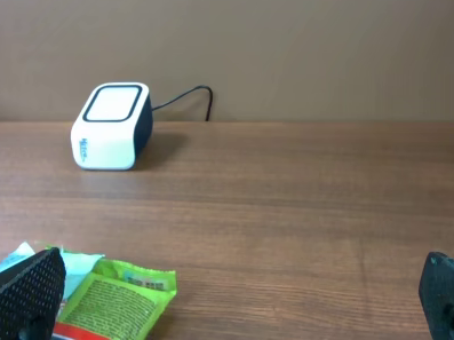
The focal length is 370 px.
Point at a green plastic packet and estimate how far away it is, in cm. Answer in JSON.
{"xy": [122, 295], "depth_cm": 26.8}
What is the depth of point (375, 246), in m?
0.35
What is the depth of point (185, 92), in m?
0.63
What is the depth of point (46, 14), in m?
0.60
